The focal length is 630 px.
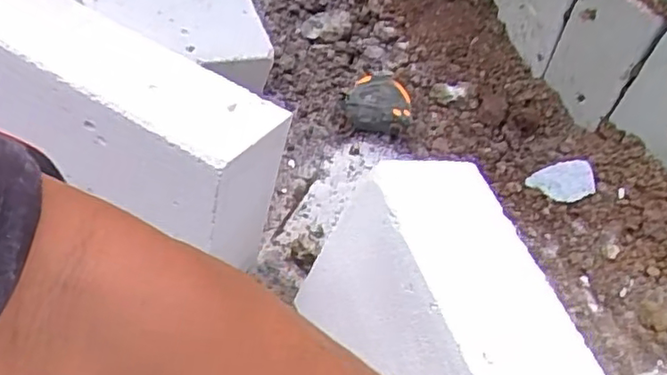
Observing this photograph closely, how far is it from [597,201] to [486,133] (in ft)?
0.526

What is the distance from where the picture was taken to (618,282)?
0.669 meters

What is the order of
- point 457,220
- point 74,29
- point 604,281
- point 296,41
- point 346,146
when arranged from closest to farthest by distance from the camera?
point 457,220, point 74,29, point 604,281, point 346,146, point 296,41

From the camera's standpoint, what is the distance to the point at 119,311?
0.182 meters

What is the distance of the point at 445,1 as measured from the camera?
0.882m

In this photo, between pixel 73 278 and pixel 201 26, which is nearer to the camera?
pixel 73 278

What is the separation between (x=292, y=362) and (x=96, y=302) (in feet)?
0.219

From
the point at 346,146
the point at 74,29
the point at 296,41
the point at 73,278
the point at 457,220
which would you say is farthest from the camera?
the point at 296,41

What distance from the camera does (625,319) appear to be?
650 millimetres

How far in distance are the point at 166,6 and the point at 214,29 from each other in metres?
0.056

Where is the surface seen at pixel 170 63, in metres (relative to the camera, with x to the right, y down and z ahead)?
(-0.136, -0.104, 0.532)

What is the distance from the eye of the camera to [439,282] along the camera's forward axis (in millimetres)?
411

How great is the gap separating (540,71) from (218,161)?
1.686 ft

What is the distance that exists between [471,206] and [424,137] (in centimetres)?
33.5

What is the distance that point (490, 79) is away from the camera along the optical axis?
0.822 metres

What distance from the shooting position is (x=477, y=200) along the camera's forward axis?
471 millimetres

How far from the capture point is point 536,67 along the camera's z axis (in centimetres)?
82.1

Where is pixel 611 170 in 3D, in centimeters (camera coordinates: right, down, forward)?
(32.0, -2.0, 73.1)

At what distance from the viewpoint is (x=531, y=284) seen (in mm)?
441

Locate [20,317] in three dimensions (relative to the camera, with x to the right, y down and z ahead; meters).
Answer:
(-0.083, 0.034, 0.168)

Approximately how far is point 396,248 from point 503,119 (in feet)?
1.351

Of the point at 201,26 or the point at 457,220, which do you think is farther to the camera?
the point at 201,26

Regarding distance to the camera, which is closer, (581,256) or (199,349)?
(199,349)
